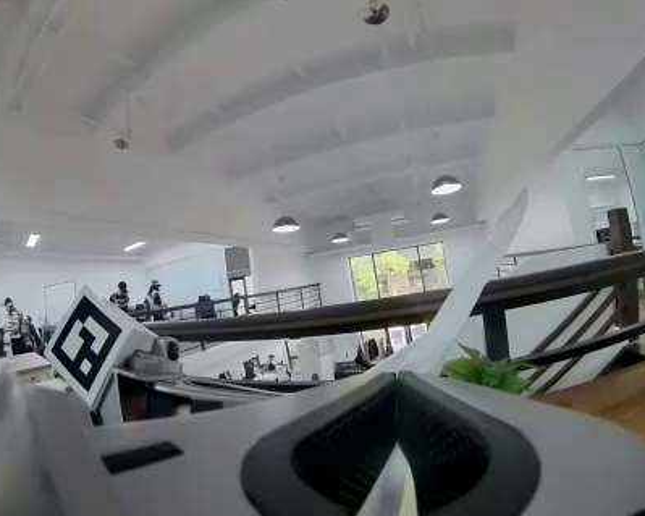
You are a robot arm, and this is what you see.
Question: depth of the spot at (514, 351)
I need it in feet. Number only.
Answer: 5.4

Question: depth of the spot at (189, 96)
I need it in feet. Number only.
Answer: 10.0

Question: depth of the spot at (598, 214)
I need it in feet. Number only.
Answer: 6.4

Question: depth of the spot at (367, 185)
I need it in feet. Number only.
Answer: 17.3

Question: depth of the spot at (358, 317)
I need it in feet. Number only.
Answer: 2.0

